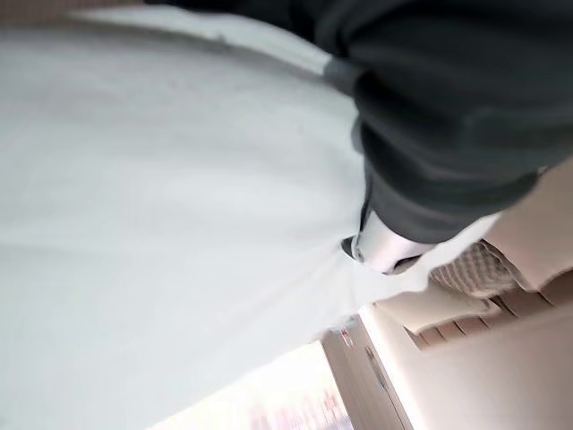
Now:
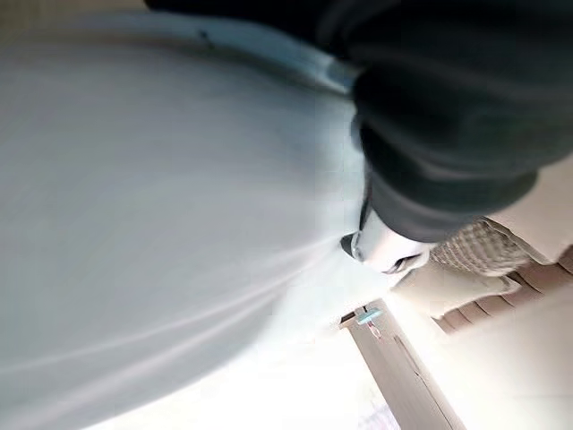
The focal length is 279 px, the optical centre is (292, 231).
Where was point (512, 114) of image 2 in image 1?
on the gripper
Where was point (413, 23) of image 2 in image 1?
on the gripper
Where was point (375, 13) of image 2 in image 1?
on the gripper
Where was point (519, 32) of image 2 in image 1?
on the gripper
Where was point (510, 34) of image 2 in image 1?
on the gripper
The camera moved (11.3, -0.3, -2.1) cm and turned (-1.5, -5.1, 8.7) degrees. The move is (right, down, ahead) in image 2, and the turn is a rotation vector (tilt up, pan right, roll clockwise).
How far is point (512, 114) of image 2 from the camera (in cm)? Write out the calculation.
Match in image 1: it moves with the camera, so can't triangulate
Depth by eye ≈ 11.4 cm
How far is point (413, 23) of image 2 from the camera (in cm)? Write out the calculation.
Match in image 1: it moves with the camera, so can't triangulate
Depth by eye ≈ 11.0 cm
